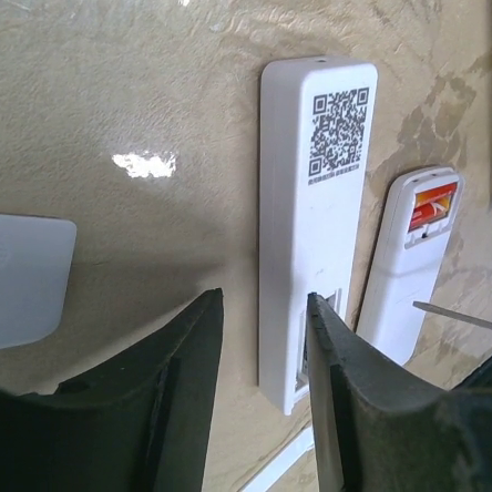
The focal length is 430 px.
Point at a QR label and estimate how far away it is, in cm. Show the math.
Position in the image: (338, 112)
Edge pixels: (335, 176), (341, 92)
Span in pixels = √((341 − 335)² + (176 − 92)²) = 84 px
Actual span ≈ 2.7 cm
Depth = focal length × actual span ÷ span in pixels = 430 × 2.7 ÷ 84 = 13.8 cm
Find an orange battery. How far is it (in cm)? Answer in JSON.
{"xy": [437, 209], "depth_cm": 22.9}
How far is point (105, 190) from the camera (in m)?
0.12
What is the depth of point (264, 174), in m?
0.14
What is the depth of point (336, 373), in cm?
8.2
